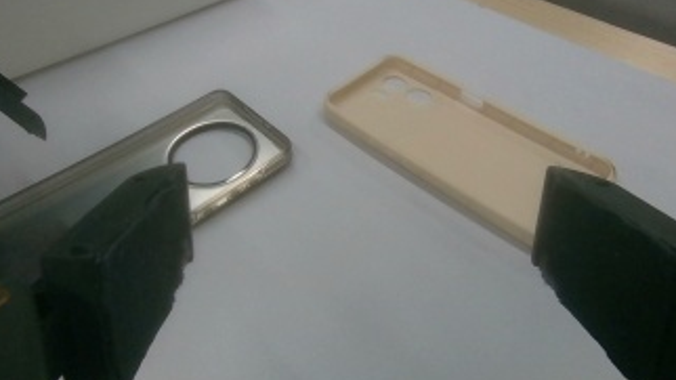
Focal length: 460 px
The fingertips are 11 centimeters off the table.
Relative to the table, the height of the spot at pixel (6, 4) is 6 centimeters.
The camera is 20 centimeters above the table.
